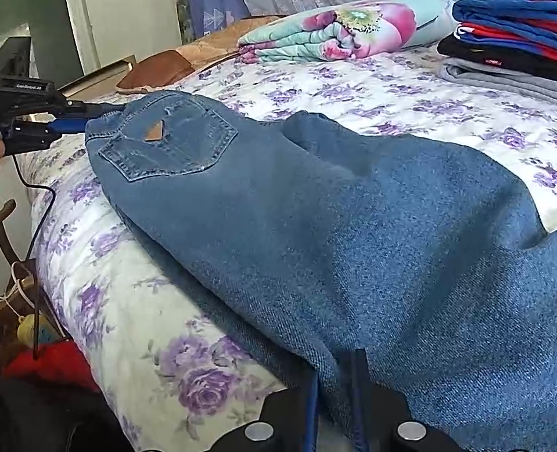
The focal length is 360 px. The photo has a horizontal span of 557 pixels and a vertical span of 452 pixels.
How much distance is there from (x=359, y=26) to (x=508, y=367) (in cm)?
65.0

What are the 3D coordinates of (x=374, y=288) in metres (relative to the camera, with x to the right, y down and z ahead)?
(0.036, 0.023, 0.130)

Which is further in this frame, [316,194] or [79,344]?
[79,344]

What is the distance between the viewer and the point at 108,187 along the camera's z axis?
25.2 cm

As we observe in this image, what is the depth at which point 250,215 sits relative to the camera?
0.634 feet

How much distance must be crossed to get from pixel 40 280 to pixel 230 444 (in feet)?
1.176

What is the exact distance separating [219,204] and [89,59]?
1.907 meters

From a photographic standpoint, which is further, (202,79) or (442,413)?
(202,79)

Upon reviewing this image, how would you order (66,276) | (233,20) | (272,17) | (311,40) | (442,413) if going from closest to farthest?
(442,413)
(66,276)
(311,40)
(272,17)
(233,20)

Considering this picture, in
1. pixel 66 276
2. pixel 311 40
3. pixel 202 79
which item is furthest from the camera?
pixel 202 79

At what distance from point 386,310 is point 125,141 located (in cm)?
28.7

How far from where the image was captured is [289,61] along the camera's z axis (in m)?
0.735

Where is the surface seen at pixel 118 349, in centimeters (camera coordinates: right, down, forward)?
(-8.2, 5.8, 15.9)

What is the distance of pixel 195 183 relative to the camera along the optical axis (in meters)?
0.239

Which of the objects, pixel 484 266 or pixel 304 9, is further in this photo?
pixel 304 9

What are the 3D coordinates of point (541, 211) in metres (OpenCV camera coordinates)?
(0.155, -0.014, 0.172)

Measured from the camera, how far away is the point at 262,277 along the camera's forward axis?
6.02 inches

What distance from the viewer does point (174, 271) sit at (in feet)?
0.598

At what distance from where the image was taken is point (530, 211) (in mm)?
143

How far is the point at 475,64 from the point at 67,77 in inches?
76.01

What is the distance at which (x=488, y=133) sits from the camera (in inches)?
10.57

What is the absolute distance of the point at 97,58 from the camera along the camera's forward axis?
1583 millimetres

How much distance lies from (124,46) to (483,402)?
2.065m
